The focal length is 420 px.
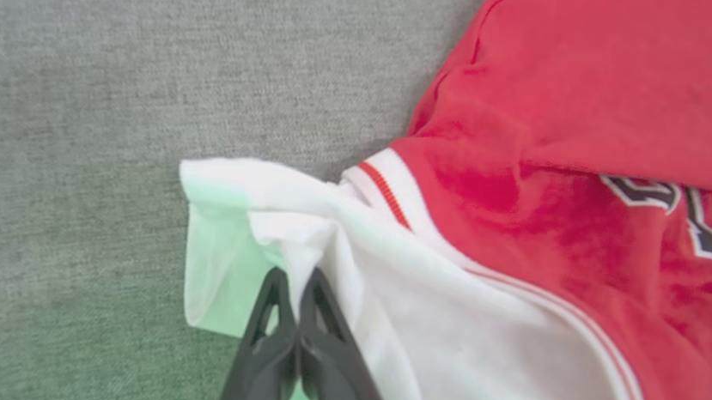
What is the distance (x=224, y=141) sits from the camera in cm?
12.5

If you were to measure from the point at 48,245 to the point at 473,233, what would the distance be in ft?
0.390

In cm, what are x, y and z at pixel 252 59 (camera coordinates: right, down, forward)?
(-3.4, -4.6, 13.5)

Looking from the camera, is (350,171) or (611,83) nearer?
(350,171)

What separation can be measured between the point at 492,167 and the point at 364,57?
0.057 metres

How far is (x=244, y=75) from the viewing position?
0.436 feet

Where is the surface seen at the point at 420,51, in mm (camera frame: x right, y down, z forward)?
(22, -53, 157)

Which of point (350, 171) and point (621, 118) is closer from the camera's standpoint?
point (350, 171)

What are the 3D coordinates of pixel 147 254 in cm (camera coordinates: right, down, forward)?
(-5.8, 1.5, 11.0)

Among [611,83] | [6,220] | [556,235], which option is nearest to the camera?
[6,220]

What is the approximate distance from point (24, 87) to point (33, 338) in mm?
71

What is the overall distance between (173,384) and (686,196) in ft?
0.614

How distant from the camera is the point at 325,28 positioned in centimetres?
14.8

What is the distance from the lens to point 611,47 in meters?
0.180

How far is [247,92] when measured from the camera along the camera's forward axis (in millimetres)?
132

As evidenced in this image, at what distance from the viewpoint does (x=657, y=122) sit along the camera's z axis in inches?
6.82

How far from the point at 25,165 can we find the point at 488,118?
0.137 meters

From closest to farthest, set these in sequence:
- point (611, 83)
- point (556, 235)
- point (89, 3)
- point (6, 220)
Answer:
point (6, 220) → point (89, 3) → point (556, 235) → point (611, 83)

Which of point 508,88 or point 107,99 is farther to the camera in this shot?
point 508,88

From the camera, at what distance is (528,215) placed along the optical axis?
14.5 centimetres

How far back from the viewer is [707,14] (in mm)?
205

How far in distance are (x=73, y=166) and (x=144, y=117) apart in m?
0.025

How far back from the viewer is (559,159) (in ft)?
0.483
